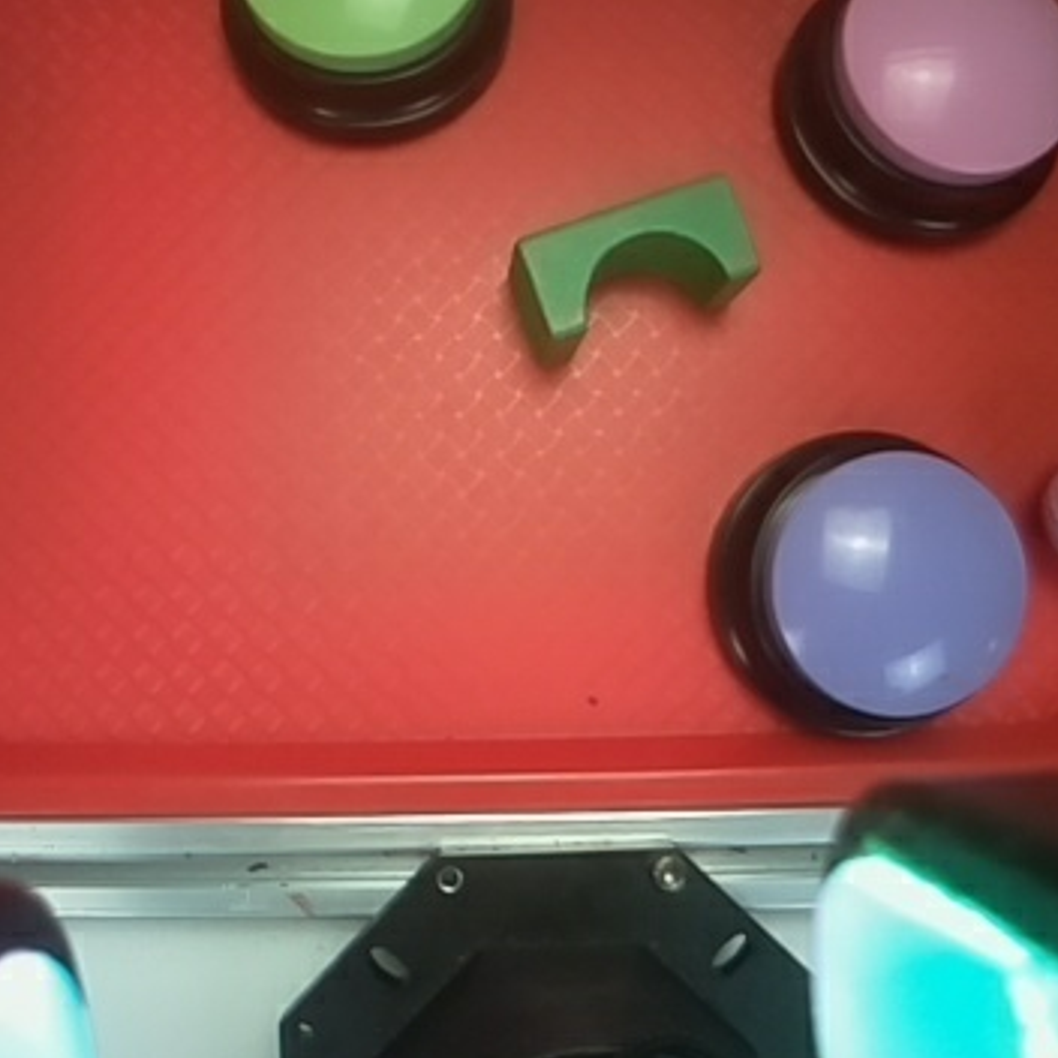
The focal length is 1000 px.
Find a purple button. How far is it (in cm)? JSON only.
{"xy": [885, 578], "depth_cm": 25.0}
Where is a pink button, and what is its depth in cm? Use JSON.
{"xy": [957, 76], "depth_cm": 26.0}
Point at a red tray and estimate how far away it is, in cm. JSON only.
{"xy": [154, 602], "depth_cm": 28.7}
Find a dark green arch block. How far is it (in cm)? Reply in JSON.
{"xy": [632, 256], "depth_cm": 27.4}
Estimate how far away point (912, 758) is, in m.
0.28
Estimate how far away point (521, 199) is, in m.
0.29
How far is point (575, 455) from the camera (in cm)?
29.0
